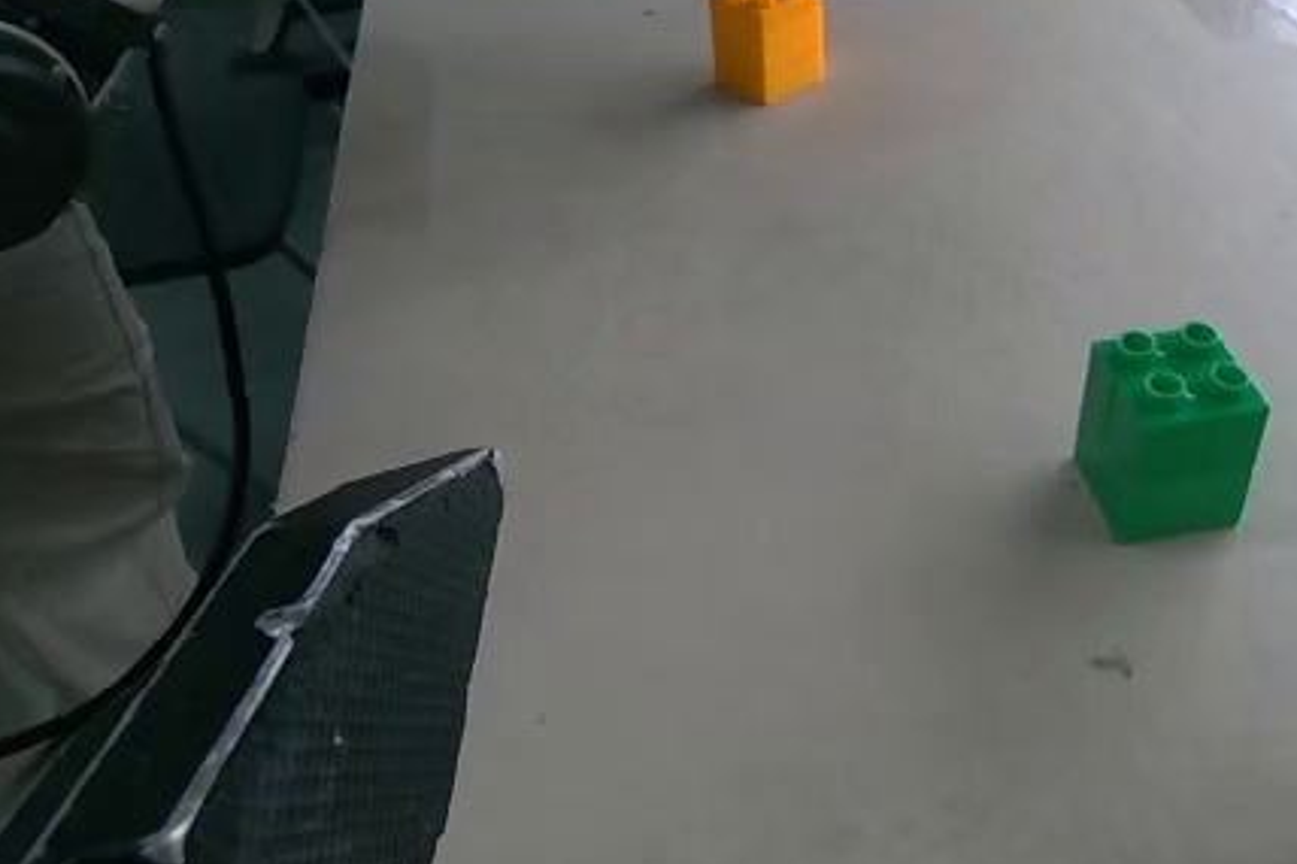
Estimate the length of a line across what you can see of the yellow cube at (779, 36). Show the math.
Real size ≈ 4.0 cm
Edges: (713, 36), (822, 36)
Apparent size = 822 - 713 = 109 px
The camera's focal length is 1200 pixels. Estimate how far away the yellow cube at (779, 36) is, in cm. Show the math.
Depth = focal length * real size / apparent size = 1200 * 4.0 / 109 = 44.0 cm
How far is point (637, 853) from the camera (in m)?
0.214
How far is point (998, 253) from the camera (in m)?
0.362
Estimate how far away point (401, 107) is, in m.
0.445
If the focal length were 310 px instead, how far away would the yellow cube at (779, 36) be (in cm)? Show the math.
Depth = focal length * real size / apparent size = 310 * 4.0 / 109 = 11.4 cm
